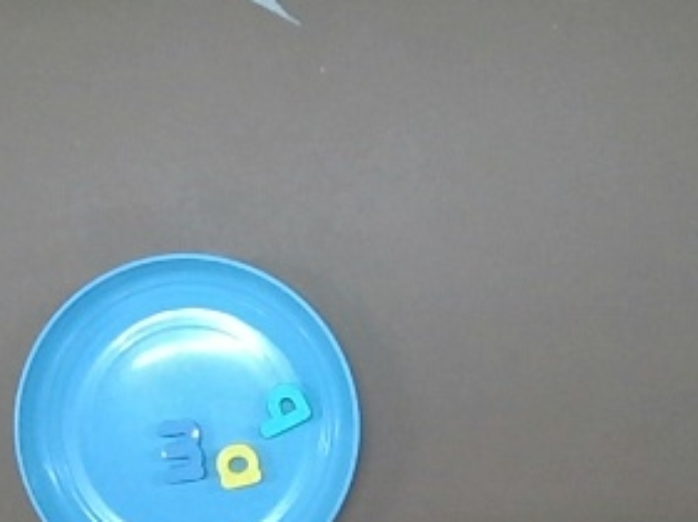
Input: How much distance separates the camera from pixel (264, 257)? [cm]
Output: 57.2 centimetres
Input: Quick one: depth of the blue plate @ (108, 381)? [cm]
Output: 54.9 centimetres
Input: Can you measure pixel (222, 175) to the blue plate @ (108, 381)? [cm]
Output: 13.9 centimetres
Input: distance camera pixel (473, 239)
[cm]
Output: 58.0 centimetres
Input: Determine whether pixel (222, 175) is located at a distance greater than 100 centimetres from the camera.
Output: no
